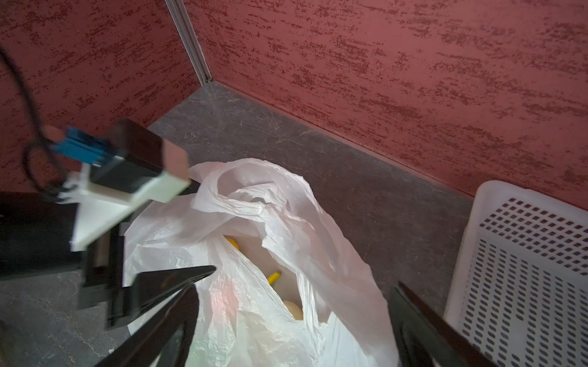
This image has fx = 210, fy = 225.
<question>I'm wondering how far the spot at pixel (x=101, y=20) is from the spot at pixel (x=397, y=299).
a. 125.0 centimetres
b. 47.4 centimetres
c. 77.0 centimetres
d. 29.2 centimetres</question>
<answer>c. 77.0 centimetres</answer>
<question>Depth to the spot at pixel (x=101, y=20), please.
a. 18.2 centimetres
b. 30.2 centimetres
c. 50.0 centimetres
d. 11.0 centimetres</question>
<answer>c. 50.0 centimetres</answer>
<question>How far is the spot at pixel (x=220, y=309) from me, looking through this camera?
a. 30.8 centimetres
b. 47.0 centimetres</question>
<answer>a. 30.8 centimetres</answer>
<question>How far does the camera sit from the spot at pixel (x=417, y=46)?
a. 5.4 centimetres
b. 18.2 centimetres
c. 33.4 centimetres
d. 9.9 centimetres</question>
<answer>c. 33.4 centimetres</answer>
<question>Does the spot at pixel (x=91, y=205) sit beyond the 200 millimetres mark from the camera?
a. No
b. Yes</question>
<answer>a. No</answer>
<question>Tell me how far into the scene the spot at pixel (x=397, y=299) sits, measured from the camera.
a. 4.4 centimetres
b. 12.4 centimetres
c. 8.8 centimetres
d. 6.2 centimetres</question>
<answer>c. 8.8 centimetres</answer>
